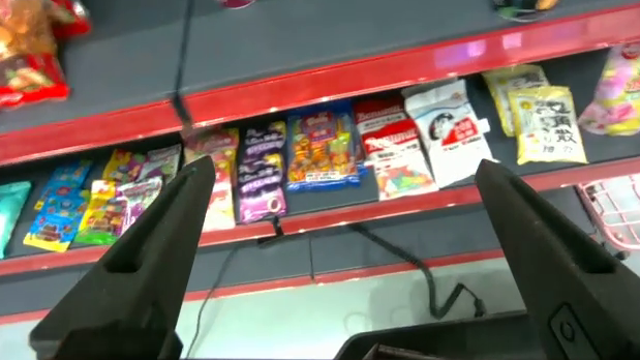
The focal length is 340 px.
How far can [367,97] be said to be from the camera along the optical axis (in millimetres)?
863

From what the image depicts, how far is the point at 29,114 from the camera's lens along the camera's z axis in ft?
1.422

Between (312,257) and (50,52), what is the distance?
84.5 cm

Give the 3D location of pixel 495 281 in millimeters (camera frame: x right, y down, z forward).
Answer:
(564, 327, 1075)

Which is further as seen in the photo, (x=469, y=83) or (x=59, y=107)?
(x=469, y=83)

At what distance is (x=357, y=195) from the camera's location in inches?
29.17

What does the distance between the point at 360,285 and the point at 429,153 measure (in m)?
0.572

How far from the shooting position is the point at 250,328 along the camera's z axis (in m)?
1.123

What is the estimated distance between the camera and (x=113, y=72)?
44.2 centimetres

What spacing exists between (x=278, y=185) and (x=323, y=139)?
0.483 ft

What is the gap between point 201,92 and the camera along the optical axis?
0.395 meters

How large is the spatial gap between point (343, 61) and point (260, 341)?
1.010 metres

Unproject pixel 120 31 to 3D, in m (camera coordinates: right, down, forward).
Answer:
(-0.286, -0.213, 0.487)

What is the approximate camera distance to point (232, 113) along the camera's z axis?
0.406 metres

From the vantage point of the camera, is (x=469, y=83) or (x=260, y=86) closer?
(x=260, y=86)

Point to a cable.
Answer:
(430, 286)

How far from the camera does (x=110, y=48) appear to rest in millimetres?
472

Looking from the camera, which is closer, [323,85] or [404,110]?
[323,85]
